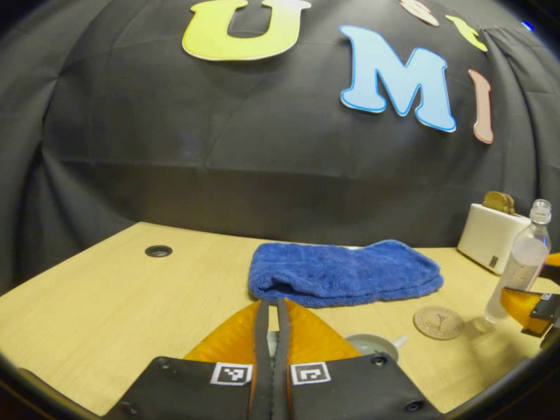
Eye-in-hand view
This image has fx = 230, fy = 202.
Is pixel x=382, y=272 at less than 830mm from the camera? Yes.
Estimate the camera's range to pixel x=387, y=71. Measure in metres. 0.450m.
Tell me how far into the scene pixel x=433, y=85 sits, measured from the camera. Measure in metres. 0.437m.
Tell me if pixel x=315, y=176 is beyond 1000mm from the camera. No.
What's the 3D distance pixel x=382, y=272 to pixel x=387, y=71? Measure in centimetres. 56.3cm.
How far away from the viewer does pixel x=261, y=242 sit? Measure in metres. 0.551m.
